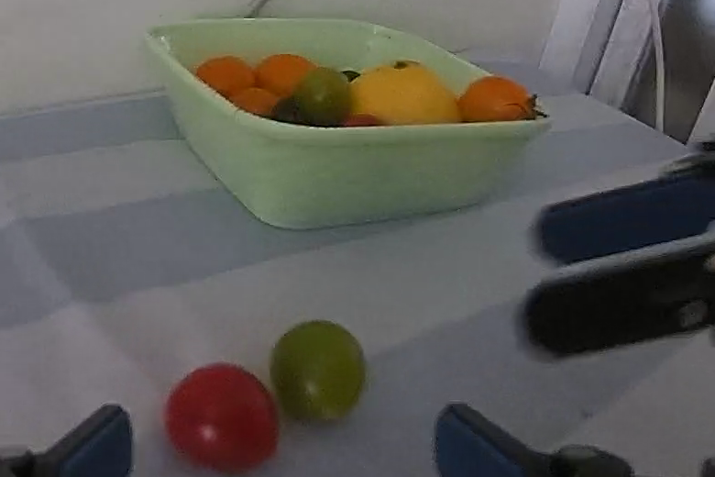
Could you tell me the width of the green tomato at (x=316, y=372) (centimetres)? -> 2.9 cm
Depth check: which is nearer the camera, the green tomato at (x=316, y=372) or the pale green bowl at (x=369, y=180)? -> The green tomato is nearer.
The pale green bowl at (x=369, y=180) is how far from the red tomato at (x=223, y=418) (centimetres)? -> The distance is about 14.1 cm.
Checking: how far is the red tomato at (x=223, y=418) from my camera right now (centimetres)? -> I'd estimate 17.2 cm.
